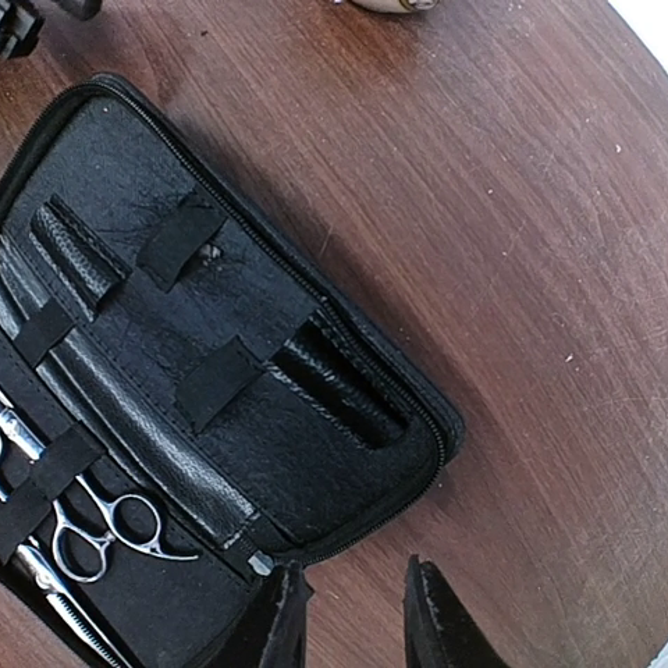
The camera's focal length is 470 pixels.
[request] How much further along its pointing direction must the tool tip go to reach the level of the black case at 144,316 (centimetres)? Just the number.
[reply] 10.4
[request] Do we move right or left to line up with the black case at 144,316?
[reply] left
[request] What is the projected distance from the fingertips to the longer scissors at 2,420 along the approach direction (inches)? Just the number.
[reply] 3.0
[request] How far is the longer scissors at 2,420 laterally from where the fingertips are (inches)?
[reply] 6.1 left
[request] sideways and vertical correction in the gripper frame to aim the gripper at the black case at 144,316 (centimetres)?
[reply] 8.5 left, 2.0 up
